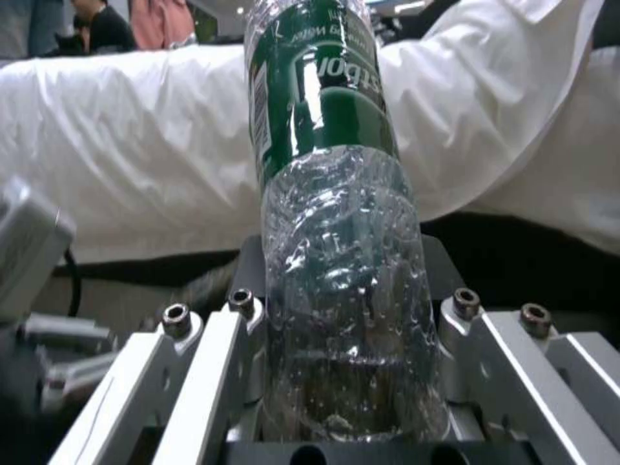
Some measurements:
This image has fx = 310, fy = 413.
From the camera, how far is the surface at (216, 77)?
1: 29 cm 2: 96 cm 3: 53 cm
3
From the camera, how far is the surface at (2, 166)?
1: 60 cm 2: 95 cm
1
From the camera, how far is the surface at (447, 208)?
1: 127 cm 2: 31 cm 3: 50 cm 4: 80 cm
3
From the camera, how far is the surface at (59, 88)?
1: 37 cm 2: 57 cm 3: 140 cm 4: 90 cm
2
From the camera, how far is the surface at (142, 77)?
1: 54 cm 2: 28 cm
1
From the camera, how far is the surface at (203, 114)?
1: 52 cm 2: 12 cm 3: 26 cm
1
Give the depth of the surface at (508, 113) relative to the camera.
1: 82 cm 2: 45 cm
2
